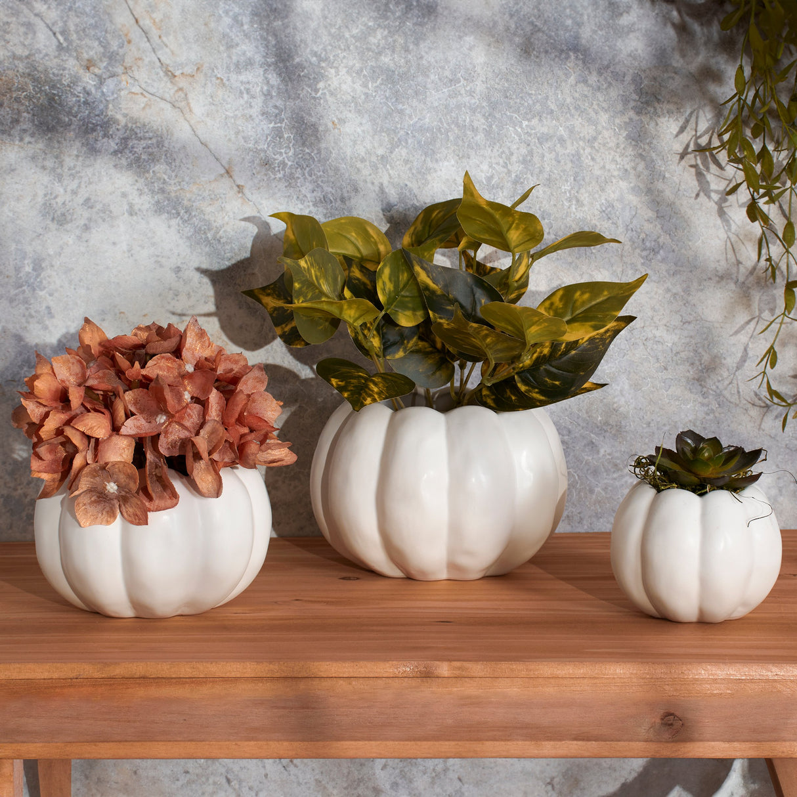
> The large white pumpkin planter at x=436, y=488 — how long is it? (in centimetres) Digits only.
18.5
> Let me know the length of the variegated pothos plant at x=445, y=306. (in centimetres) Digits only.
27.5
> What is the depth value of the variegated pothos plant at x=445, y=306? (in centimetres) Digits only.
75.2
